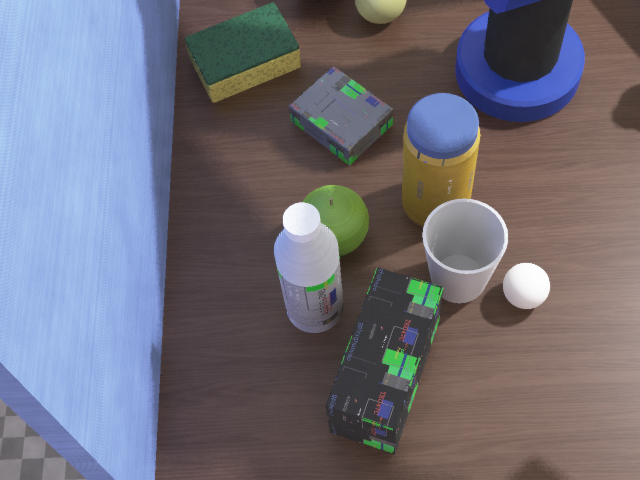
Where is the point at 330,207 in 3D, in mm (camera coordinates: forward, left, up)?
(923, -10, 30)

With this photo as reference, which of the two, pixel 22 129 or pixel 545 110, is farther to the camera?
pixel 545 110

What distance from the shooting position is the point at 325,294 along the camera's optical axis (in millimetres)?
866

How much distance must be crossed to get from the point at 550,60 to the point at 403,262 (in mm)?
253

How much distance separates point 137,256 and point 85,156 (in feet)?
0.547

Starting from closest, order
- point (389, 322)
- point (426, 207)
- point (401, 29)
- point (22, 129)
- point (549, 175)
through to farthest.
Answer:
point (22, 129), point (389, 322), point (426, 207), point (549, 175), point (401, 29)

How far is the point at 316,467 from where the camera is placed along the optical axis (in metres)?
0.876

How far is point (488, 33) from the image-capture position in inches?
39.04

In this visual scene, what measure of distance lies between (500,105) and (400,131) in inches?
4.15

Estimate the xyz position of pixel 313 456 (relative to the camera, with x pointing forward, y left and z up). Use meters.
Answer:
(0.881, 0.006, -0.192)

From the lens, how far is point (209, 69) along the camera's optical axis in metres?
1.038

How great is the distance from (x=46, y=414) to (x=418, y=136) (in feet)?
1.344

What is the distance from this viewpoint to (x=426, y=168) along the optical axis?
0.877m

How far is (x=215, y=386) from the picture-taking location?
3.006 ft

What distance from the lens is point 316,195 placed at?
93.5 centimetres

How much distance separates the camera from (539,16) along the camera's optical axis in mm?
922

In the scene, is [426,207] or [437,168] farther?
[426,207]
